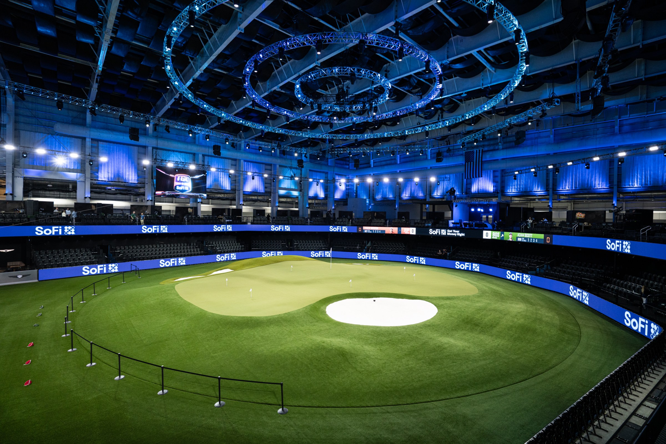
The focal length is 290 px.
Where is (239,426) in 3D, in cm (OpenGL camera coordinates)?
(-259, -569, -809)

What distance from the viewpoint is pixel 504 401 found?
9414mm

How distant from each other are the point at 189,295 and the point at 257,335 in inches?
396

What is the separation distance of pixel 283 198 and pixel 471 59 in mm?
40751

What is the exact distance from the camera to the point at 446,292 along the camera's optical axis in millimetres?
23547

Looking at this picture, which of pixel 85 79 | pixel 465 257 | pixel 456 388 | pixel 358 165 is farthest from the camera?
pixel 358 165

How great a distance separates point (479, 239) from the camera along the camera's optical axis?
124 ft

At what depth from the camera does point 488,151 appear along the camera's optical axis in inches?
1532

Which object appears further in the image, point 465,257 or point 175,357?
point 465,257

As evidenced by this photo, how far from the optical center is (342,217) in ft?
177

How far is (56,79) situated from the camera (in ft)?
89.5

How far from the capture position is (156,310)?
18.2 metres

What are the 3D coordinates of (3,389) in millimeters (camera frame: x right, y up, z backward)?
(-11043, -5608, -9742)

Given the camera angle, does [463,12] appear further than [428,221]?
No

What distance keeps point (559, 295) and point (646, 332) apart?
9.72 metres

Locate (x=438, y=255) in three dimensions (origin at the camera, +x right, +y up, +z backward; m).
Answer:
(14.33, -4.54, -39.50)

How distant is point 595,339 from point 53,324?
1115 inches

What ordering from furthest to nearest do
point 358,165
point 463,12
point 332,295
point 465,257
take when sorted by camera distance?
point 358,165, point 465,257, point 332,295, point 463,12

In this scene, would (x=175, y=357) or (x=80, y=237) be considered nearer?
(x=175, y=357)

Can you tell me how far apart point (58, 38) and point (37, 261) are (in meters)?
20.2

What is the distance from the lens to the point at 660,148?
739 inches

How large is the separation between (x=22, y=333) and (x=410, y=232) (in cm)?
3680

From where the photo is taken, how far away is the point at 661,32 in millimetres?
15773
